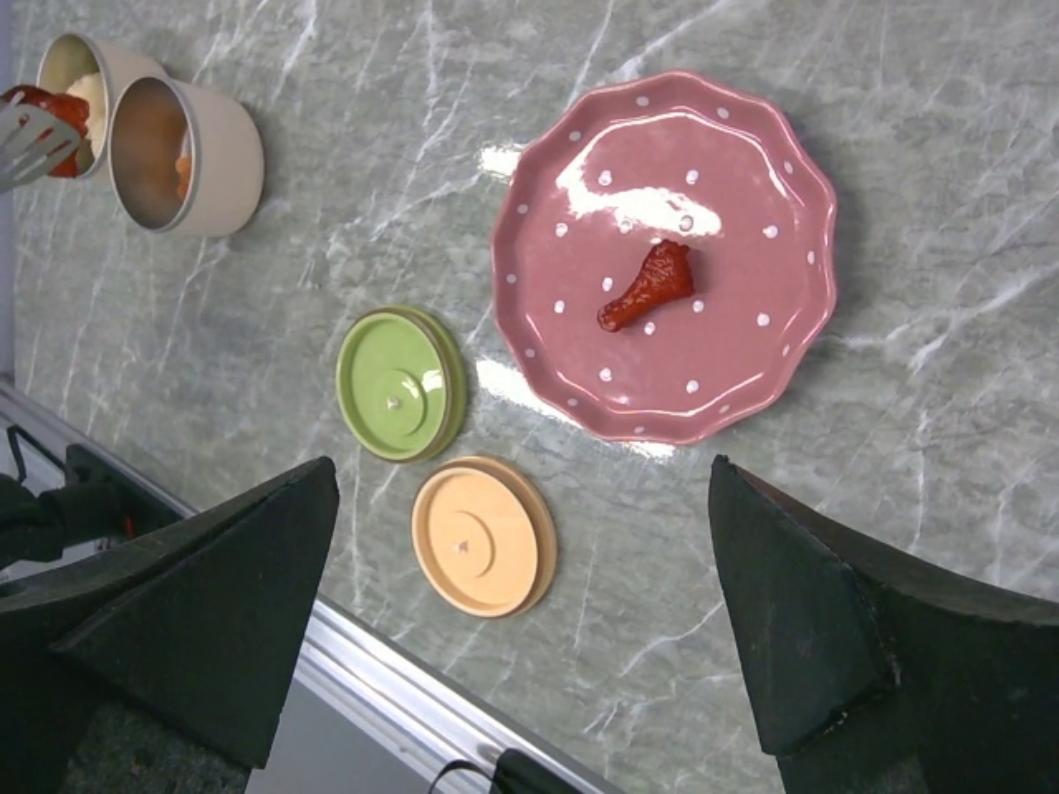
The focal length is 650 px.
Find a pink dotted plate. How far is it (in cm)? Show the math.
Pixel: (682, 157)
Edges: (663, 75), (663, 440)
Size in the image = 440 - 75 = 365 px
True size ≈ 19.1 cm
Distance from the camera = focal length · true size / size in the image = 650 · 19.1 / 365 = 34.0 cm
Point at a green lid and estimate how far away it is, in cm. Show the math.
Pixel: (402, 379)
Edges: (401, 308), (401, 460)
Size in the image = 460 - 308 = 152 px
True size ≈ 10.8 cm
Distance from the camera = focal length · true size / size in the image = 650 · 10.8 / 152 = 46.2 cm
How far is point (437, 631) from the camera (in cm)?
49.0
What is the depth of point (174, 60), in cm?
56.2
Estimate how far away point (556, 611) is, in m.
0.43
